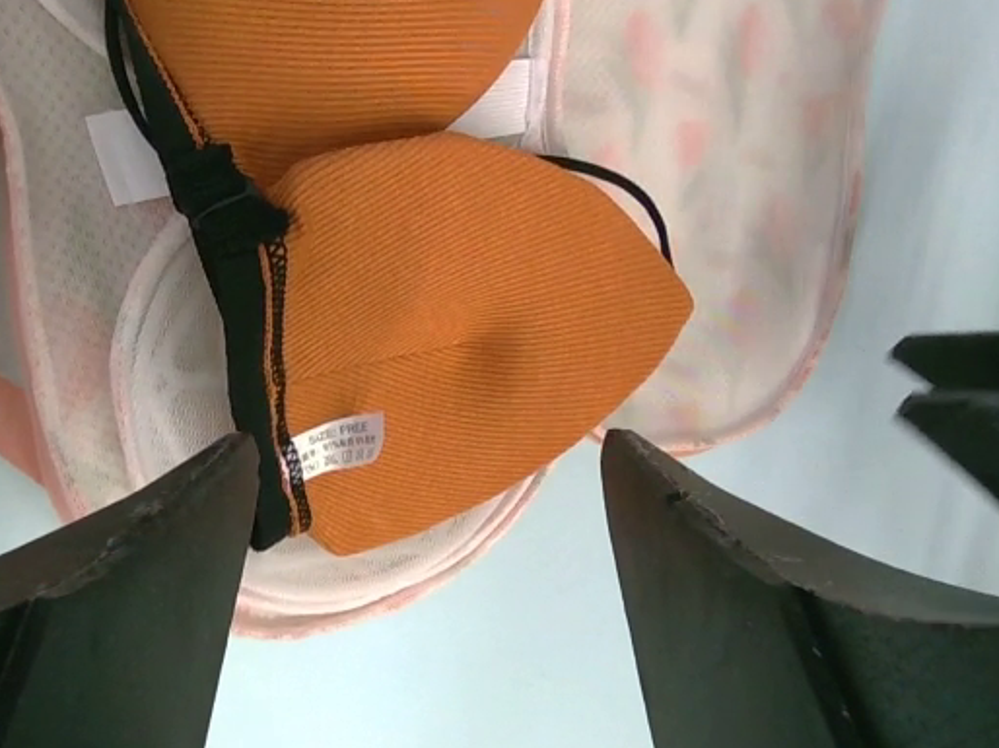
**Suppose a half-photo thumbnail must exclude the white tag at <337, 445>. Which half, left or right, should it show?**
right

**If the white tag at <337, 445> were knocked straight sideways toward the closer of the photo's left and right edges, which edge would it head for, left or right?**
left

